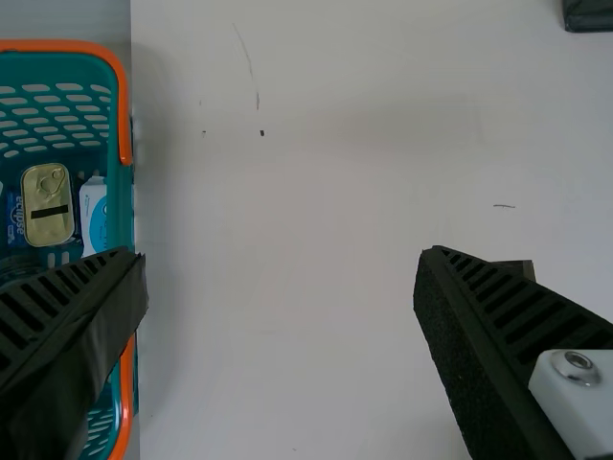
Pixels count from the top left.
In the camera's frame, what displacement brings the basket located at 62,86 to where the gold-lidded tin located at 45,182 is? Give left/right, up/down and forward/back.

left 6.5 cm; down 9.1 cm; forward 6.7 cm

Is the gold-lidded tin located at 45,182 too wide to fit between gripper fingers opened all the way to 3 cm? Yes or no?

yes

